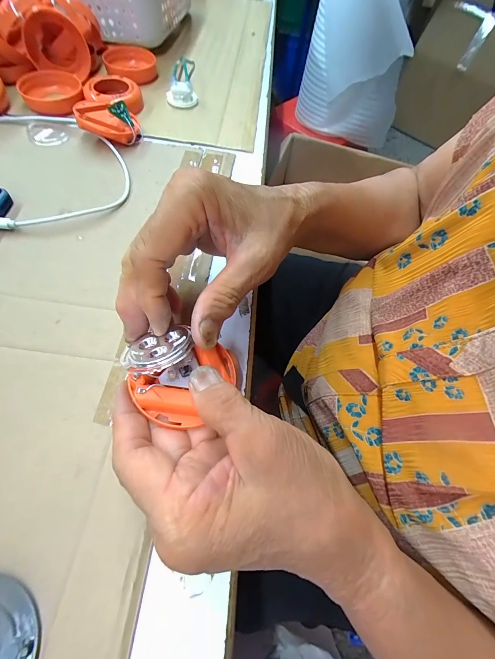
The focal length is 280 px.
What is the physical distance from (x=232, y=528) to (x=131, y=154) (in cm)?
36.2

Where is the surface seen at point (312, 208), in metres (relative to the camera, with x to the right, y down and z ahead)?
(0.047, -0.087, 0.205)

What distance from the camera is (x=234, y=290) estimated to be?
0.165 meters

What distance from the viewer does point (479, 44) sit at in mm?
1589

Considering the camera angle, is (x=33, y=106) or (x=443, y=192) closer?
(x=443, y=192)

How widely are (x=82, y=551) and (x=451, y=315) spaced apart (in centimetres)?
26.5

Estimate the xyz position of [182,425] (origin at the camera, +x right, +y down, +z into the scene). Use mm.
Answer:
(-38, 56, 165)

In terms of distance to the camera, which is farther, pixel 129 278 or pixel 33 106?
pixel 33 106

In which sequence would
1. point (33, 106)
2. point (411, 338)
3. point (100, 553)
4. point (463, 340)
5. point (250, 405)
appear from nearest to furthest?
point (250, 405)
point (100, 553)
point (463, 340)
point (411, 338)
point (33, 106)

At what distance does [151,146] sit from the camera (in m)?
0.330

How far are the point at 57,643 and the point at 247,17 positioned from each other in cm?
96.4

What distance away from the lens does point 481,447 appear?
157 mm

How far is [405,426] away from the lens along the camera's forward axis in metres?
0.193

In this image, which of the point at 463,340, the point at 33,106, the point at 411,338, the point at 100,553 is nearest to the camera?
the point at 100,553

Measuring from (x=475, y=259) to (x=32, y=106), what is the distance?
18.34 inches

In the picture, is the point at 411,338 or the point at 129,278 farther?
the point at 411,338

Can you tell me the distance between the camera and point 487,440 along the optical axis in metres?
0.157

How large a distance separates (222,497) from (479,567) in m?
0.149

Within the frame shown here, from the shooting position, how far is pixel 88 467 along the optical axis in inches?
6.97

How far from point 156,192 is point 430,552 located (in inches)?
14.42

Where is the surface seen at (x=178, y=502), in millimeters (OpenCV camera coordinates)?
(-29, 72, 119)

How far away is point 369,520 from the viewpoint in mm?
126

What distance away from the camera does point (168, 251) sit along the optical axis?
0.159m
